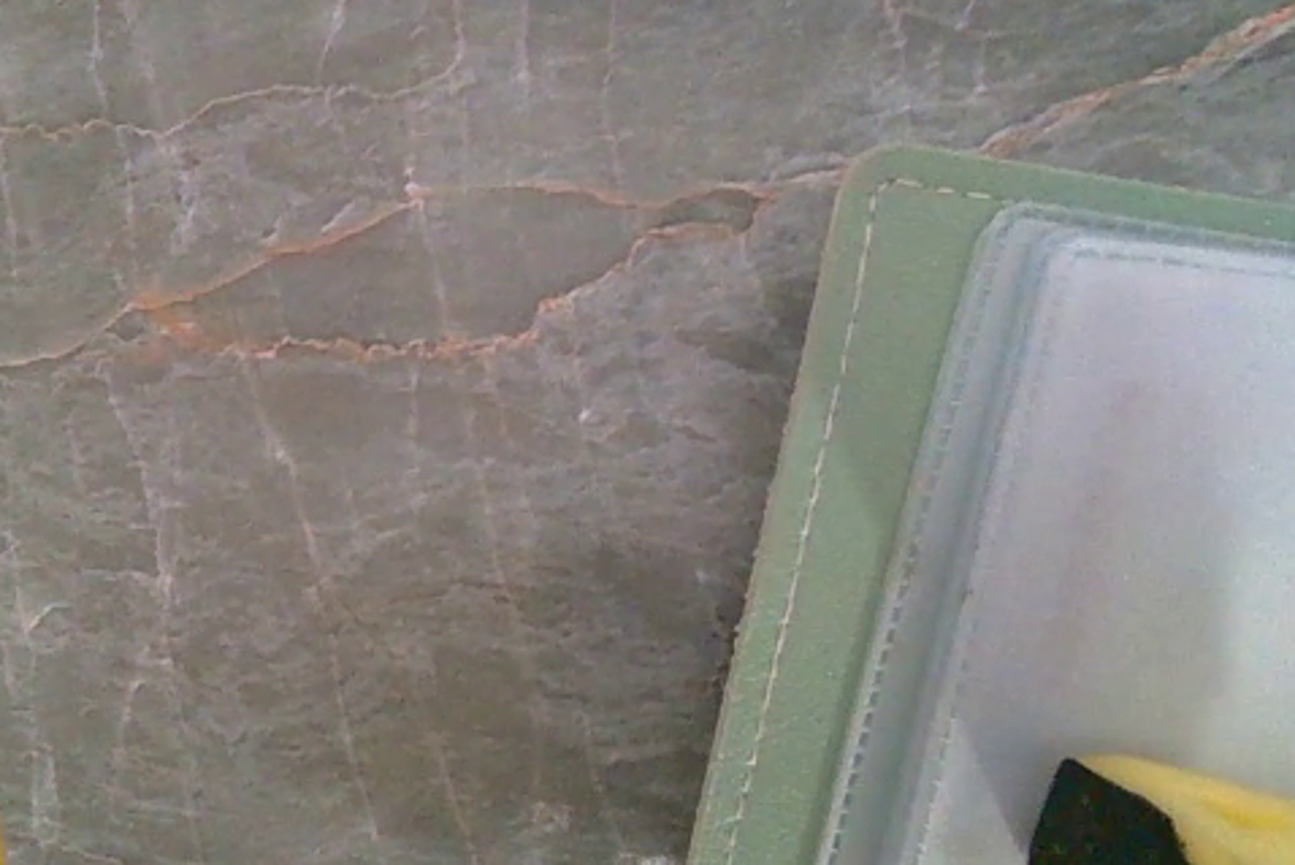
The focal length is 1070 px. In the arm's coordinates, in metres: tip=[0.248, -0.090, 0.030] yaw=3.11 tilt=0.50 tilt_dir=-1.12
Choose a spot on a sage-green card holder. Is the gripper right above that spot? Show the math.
Sage-green card holder: at (954, 250)
Where the gripper would land: (570, 739)
Error right in the picture ~ 0.038 m
Error up in the picture ~ 0.050 m
Picture right, in the arm's axes = (cos(yaw), sin(yaw)) = (cos(3.11), sin(3.11)) = (-1.000, 0.032)
Picture up, in the arm's axes = (-sin(yaw), cos(yaw)) = (-0.032, -1.000)
Move = error right * picture right + error up * picture up = 0.038 * (-1.000, 0.032) + 0.050 * (-0.032, -1.000) = (-0.040, -0.049) m
Goal = tip + move = (0.248, -0.090) + (-0.040, -0.049) = (0.208, -0.139) m
Length of the move = sqrt((-0.040)**2 + (-0.049)**2) = 0.063 m
Lined up (within 0.02 m)? 0.063 >= 0.02, so no
